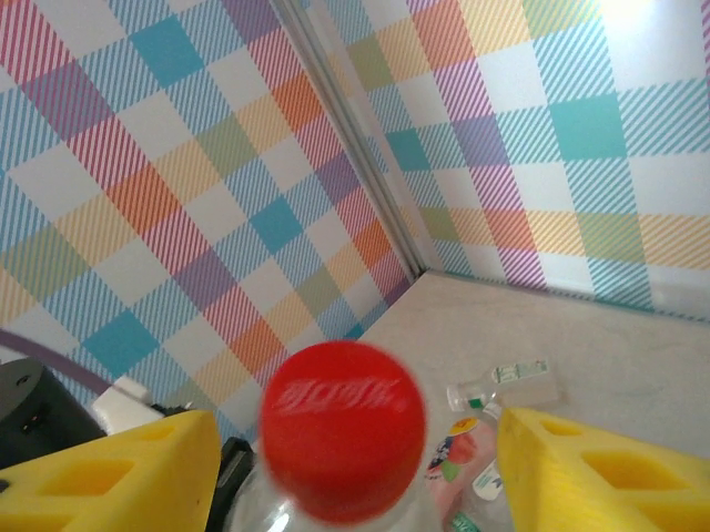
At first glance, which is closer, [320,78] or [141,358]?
[141,358]

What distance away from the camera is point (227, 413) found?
859 mm

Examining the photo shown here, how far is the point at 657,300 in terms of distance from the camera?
0.66 m

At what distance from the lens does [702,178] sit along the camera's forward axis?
1.679 ft

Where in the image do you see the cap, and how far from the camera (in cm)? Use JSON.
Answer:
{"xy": [343, 427], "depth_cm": 10.8}

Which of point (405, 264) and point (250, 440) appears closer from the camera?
point (250, 440)

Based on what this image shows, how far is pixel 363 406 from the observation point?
0.355 ft

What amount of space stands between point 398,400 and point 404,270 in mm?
986

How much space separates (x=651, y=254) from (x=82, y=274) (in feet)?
2.82

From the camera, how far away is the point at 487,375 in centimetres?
63.4

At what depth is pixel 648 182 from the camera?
559 millimetres

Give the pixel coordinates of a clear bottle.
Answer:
(516,379)

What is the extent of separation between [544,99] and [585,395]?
41.1 cm

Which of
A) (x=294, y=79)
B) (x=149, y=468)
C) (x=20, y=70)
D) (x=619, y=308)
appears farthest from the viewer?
(x=294, y=79)

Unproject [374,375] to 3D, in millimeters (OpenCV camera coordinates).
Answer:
(6, 28, 112)

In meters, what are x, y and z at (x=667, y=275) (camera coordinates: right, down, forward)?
(0.458, 0.011, 0.622)

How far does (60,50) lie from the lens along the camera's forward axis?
634mm

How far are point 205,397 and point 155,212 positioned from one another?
1.174 feet

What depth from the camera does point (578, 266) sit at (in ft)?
2.40
